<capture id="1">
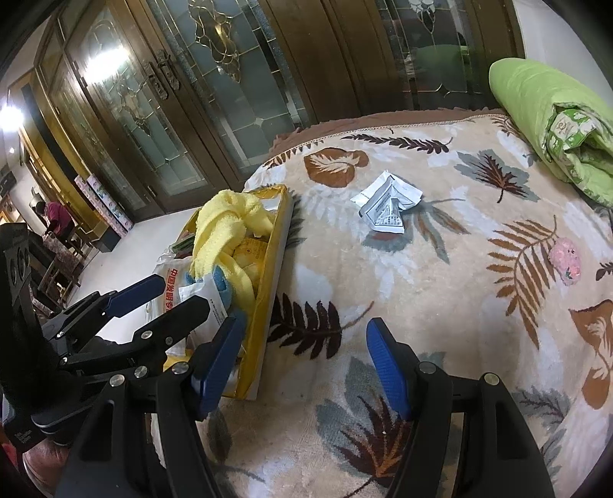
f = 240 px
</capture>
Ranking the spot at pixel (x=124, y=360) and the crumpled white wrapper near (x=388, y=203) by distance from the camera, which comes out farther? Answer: the crumpled white wrapper near (x=388, y=203)
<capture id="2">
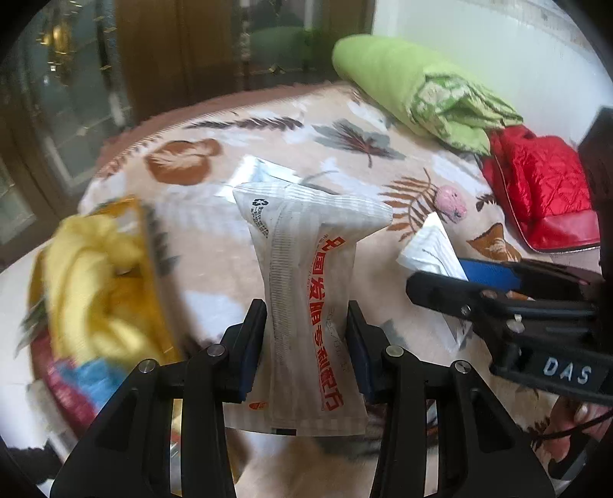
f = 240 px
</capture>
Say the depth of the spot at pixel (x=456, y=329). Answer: 0.20 meters
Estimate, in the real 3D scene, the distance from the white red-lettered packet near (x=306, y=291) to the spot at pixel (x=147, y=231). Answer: 0.21 meters
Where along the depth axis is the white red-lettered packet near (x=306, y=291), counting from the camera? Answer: 0.09 meters
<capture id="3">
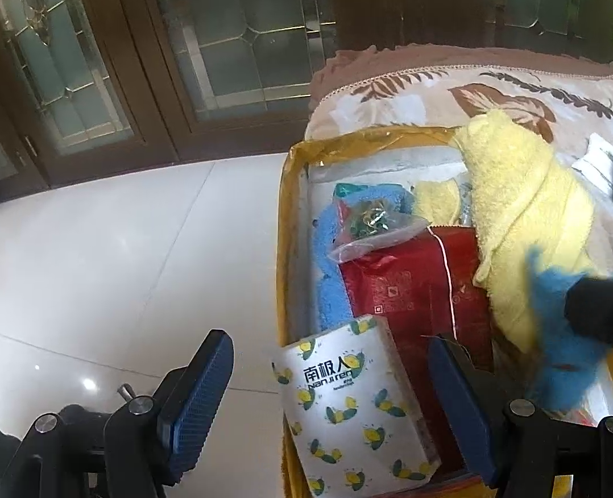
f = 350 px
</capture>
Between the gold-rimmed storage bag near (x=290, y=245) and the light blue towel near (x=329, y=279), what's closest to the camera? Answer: the light blue towel
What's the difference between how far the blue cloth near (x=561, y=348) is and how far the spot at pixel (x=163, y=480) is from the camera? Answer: 0.05 meters
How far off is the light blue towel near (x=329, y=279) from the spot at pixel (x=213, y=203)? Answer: 0.91 meters
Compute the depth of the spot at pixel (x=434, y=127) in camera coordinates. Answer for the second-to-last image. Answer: 0.30 meters
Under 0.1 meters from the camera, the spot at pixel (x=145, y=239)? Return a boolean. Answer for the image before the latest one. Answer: false
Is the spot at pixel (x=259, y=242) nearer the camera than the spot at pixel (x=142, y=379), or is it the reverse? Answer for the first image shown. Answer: the spot at pixel (x=142, y=379)
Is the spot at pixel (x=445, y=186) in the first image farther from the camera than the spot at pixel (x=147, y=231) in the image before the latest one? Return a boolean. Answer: true
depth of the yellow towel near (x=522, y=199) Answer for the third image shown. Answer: 0.14 meters
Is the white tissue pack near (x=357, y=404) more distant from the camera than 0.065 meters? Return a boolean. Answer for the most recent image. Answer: true
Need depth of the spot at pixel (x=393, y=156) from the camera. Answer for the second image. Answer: 0.35 meters
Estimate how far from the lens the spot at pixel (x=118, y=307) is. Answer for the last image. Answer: 0.83 meters
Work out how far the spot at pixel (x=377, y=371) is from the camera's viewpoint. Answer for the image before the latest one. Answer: 0.07 meters
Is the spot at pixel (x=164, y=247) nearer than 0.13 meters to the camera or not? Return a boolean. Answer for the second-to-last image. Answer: false
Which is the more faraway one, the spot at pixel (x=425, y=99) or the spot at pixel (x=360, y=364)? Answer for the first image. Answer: the spot at pixel (x=425, y=99)
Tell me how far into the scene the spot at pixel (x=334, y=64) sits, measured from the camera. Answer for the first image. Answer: 0.67 meters
